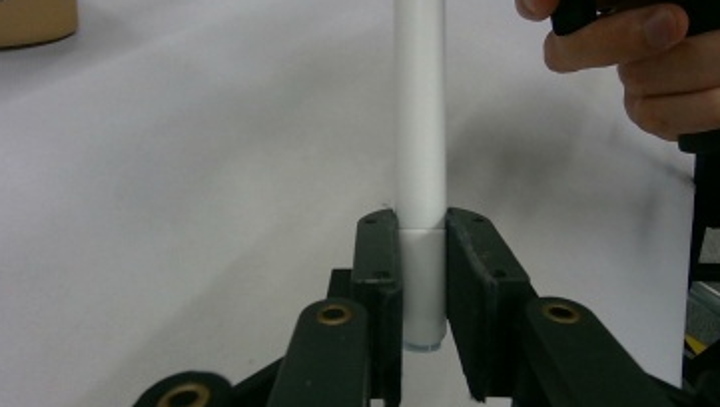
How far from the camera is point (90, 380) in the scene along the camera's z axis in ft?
0.41

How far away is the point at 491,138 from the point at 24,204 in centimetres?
21.3

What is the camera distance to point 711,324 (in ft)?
3.62

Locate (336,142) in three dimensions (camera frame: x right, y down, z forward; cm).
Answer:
(-1.1, -2.9, 21.0)

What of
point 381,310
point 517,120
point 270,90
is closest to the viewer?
point 381,310

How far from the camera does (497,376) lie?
0.07 metres

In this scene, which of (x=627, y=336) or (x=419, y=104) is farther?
(x=627, y=336)

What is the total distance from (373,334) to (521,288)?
26 mm

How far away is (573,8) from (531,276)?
111mm

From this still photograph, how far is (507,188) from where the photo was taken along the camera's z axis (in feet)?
0.73

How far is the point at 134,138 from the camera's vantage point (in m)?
0.18

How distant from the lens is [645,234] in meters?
0.23

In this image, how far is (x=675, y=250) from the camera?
0.736 feet

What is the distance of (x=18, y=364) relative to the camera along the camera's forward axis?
12.3cm

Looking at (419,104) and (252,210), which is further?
(252,210)

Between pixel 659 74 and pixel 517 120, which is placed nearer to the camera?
pixel 659 74

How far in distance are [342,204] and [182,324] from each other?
78mm

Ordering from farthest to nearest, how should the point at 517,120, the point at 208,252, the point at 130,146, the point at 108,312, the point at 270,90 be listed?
1. the point at 517,120
2. the point at 270,90
3. the point at 130,146
4. the point at 208,252
5. the point at 108,312

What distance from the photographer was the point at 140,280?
0.478ft

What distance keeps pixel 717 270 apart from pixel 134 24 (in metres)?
1.37

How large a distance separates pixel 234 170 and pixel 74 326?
0.260ft

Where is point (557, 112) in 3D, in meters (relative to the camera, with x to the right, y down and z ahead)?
(0.131, -0.060, 0.281)

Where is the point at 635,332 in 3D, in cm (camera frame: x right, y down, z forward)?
(12.2, 5.7, 18.2)
